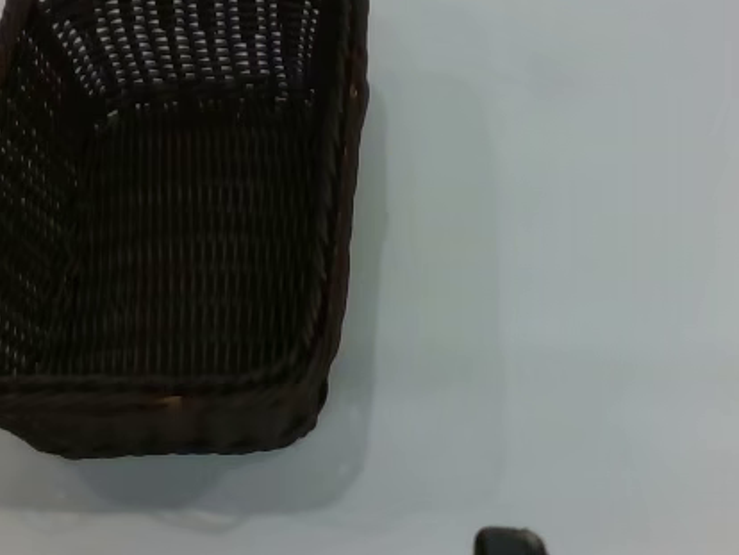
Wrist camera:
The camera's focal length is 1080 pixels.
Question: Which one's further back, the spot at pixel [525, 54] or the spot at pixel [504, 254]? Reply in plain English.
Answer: My answer is the spot at pixel [525, 54].

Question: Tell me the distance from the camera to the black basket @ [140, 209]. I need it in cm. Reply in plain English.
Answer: Close to 60.8 cm.

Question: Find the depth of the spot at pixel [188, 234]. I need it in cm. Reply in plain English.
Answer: 59.7 cm from the camera.

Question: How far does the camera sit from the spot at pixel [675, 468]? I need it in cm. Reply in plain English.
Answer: The spot at pixel [675, 468] sits about 51.4 cm away.

